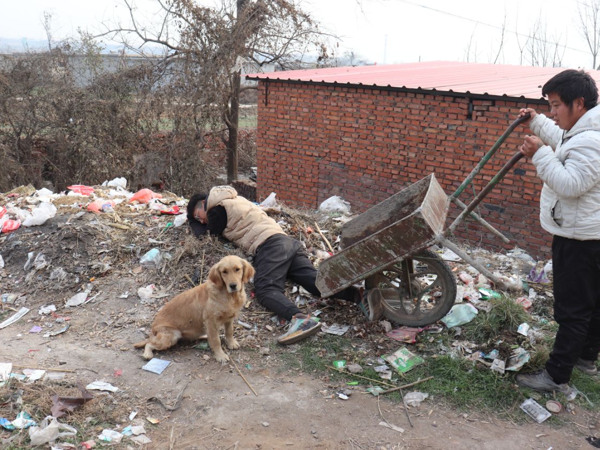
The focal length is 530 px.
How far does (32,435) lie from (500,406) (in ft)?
10.6

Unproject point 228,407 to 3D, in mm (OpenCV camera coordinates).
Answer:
(-530, 1357, 3969)

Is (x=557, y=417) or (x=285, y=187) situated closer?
(x=557, y=417)

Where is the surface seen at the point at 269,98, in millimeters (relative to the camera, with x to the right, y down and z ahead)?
(-642, -2680, 11291)

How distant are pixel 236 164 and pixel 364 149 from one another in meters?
6.31

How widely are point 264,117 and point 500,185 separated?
5.30 metres

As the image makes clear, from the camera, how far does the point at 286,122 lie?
36.3 feet

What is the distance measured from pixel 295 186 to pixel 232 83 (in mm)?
4599

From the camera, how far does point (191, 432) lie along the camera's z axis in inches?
146

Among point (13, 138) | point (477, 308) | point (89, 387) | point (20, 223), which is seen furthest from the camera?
point (13, 138)

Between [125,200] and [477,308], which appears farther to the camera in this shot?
[125,200]

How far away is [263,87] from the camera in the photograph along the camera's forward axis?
11323 millimetres

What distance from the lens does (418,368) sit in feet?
14.4

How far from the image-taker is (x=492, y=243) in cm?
865

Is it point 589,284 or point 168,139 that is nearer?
point 589,284

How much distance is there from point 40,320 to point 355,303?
3.23 m

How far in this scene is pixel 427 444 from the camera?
356 centimetres

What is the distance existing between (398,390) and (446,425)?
0.50 metres

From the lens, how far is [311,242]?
6.67 meters

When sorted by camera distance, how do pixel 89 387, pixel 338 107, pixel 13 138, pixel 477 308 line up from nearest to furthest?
pixel 89 387 < pixel 477 308 < pixel 338 107 < pixel 13 138

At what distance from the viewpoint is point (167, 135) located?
13918 millimetres

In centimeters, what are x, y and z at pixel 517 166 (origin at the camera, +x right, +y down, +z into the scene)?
(332, -89, 814)

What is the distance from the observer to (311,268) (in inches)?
215
